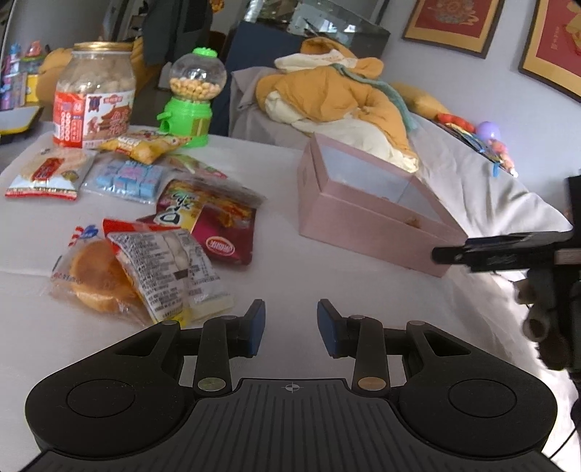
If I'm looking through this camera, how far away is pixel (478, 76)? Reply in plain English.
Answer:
The distance from the camera to pixel (478, 76) is 932 mm.
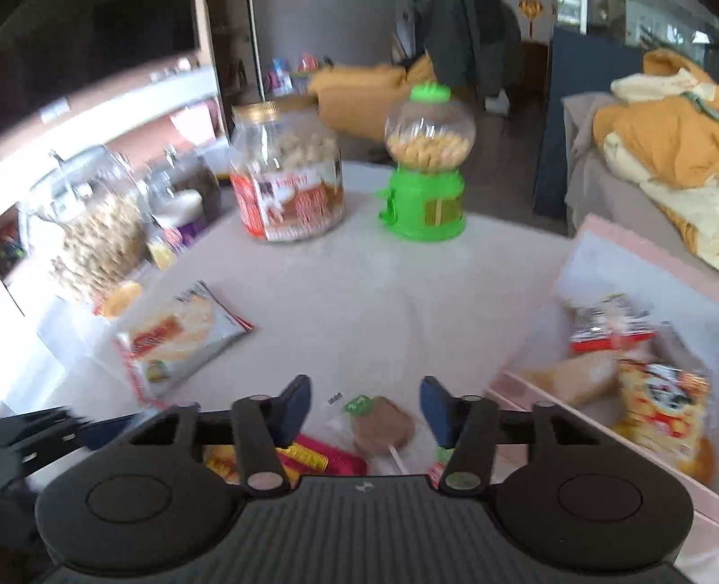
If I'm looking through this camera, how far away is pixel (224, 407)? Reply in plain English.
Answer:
The distance from the camera to pixel (224, 407) is 197 mm.
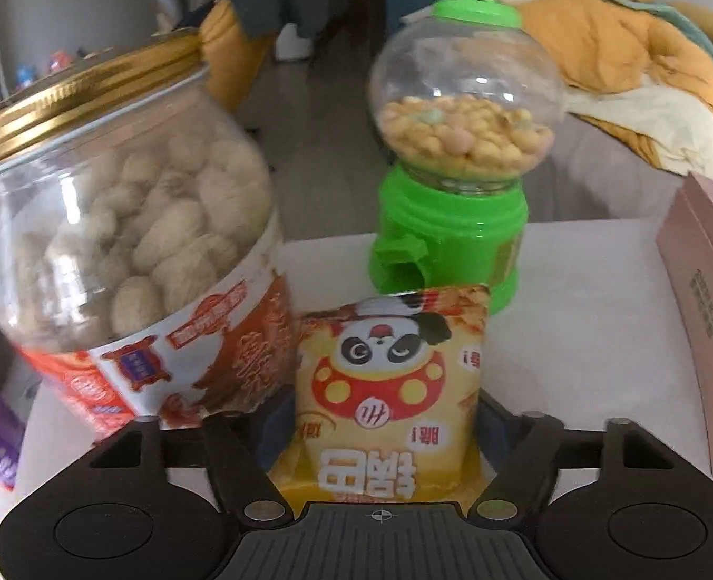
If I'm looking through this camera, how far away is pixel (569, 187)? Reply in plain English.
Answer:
The distance from the camera to pixel (569, 187) is 546 mm.
